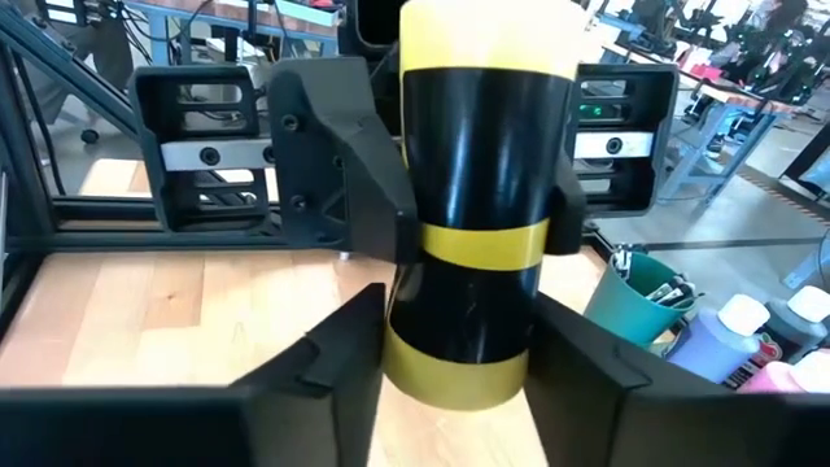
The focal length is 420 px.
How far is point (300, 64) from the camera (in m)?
0.119
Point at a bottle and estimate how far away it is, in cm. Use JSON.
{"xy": [716, 344], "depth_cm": 34.7}
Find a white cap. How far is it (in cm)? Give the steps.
Location: (742, 315)
Opposite edges: (730, 328), (757, 301)
Size in pixels = sqrt((757 - 730)^2 + (328 - 301)^2) = 38 px
Actual size ≈ 3.1 cm
Depth = focal length * actual size / size in pixels = 420 * 3.1 / 38 = 34.3 cm
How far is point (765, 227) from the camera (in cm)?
325.1
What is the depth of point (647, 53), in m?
3.458
